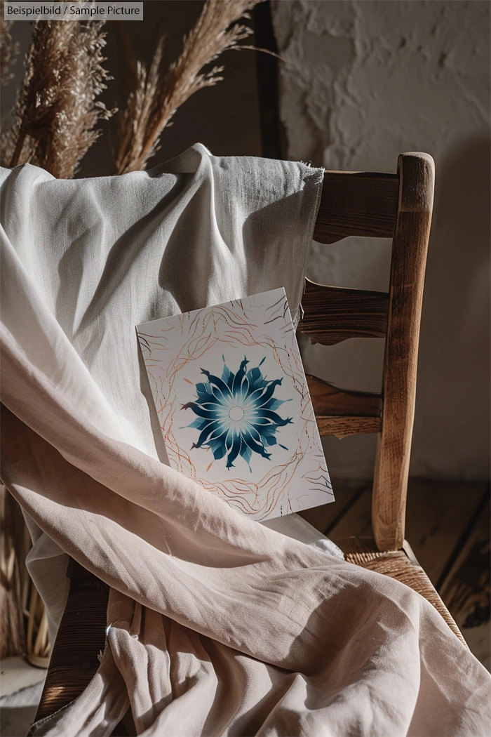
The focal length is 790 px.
From this vantage point, how far off is the dried pampas grass at pixel column 59, row 97, in m?
=> ~1.002 m
From this vantage point, how far off is the wooden chair at pixel column 332, row 406, in m?
=> ~0.860 m
From this vantage point, how far off is the surface at column 188, row 366, in m?
=> ~0.794 m
From this vantage point, how far off is the white greeting card at pixel column 238, row 403, in m?
=> ~0.805 m
